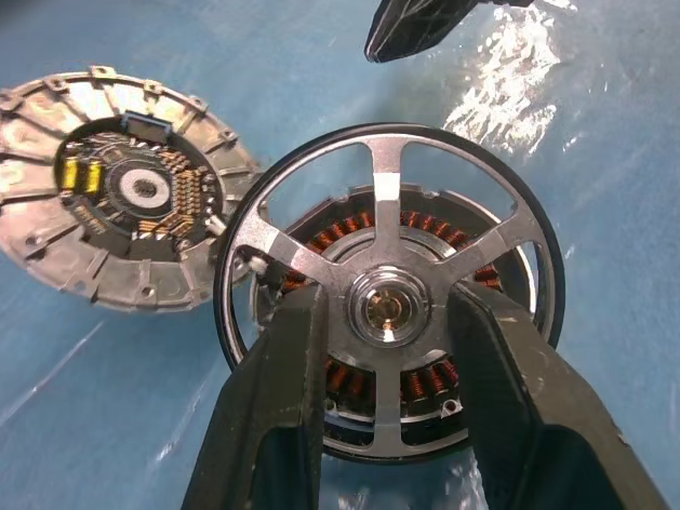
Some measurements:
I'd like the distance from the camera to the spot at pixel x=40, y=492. about 14.1 centimeters
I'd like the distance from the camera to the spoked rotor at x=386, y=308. about 9.3 centimeters
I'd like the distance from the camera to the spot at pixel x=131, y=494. about 13.9 centimeters
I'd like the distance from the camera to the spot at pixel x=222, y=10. about 33.0 centimeters
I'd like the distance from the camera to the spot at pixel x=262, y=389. about 6.3 centimeters
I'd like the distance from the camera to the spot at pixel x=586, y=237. about 18.5 centimeters
